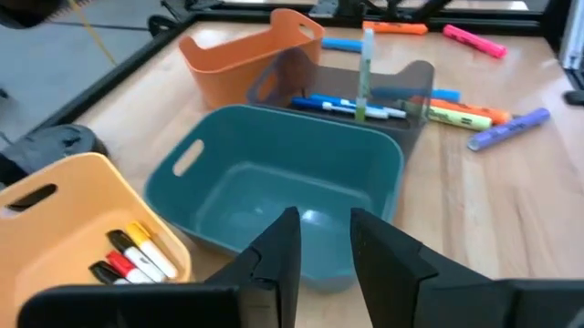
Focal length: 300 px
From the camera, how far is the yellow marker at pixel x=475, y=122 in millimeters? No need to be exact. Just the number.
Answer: 370
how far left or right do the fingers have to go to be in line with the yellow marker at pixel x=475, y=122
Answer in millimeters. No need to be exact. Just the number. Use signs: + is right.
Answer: 217
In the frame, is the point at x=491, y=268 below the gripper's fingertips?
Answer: yes
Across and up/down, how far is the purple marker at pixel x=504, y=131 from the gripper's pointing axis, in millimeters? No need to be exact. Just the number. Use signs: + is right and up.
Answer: (244, -25)
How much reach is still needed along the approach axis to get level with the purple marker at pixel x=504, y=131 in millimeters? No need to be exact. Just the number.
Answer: 255
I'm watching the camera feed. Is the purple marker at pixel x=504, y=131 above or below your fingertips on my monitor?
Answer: above
